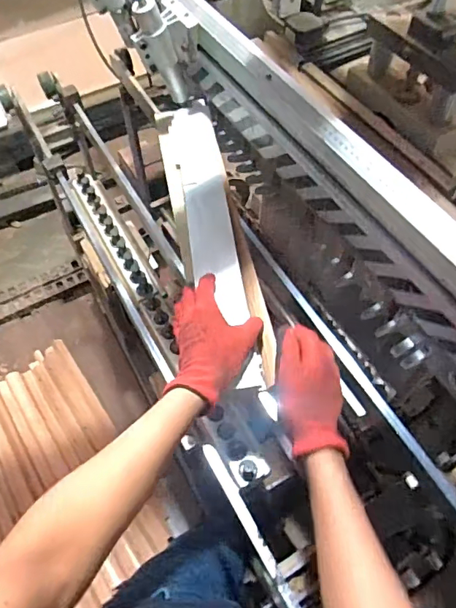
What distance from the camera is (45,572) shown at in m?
0.373

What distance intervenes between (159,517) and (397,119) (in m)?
0.940

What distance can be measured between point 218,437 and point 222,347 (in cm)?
22.7

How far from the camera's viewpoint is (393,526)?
948 millimetres

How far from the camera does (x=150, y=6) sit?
2.245 feet

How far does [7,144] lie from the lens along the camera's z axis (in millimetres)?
1880

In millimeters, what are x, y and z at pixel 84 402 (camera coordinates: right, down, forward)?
(-360, 243, 1194)

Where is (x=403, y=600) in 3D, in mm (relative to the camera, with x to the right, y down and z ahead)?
(151, 255, 440)

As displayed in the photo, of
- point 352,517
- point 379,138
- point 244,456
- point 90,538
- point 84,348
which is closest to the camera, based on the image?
point 90,538

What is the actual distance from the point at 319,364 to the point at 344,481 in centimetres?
13.2

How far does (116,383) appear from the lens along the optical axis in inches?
51.17

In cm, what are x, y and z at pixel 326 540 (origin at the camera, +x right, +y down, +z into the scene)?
(9.4, 22.6, 48.1)

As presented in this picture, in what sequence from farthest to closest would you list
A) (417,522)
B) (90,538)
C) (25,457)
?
(25,457) → (417,522) → (90,538)

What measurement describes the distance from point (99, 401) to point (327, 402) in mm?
824

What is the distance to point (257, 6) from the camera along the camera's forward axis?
92.2 cm

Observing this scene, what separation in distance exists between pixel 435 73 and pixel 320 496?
632 mm

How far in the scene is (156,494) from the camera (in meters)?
1.134

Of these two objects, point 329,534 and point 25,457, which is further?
point 25,457

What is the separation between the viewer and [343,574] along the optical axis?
0.460m

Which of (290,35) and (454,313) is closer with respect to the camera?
(454,313)

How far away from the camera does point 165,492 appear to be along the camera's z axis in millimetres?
1139

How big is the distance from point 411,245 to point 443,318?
91mm

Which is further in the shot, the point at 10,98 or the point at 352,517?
the point at 10,98
